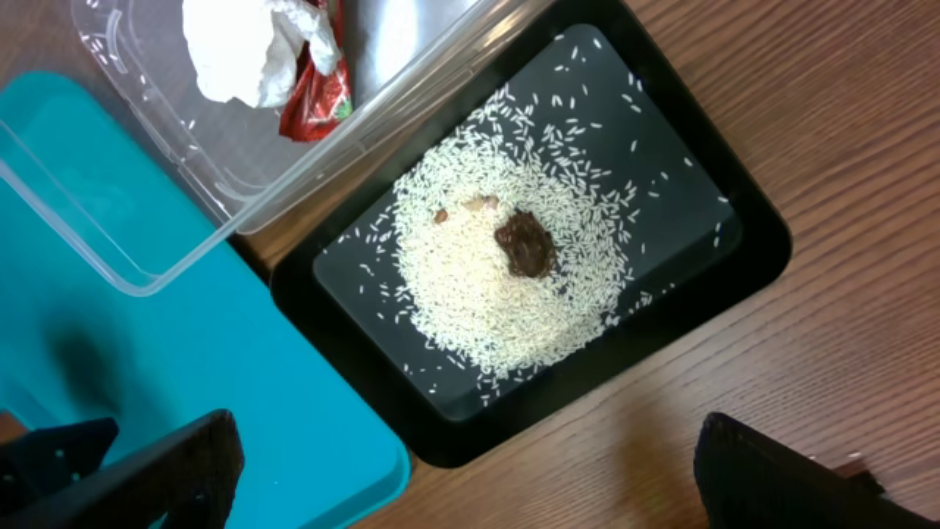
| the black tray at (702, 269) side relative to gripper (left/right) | right |
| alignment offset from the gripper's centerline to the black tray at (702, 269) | right 0.15 meters and down 0.06 meters |
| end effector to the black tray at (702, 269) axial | 0.20 meters |
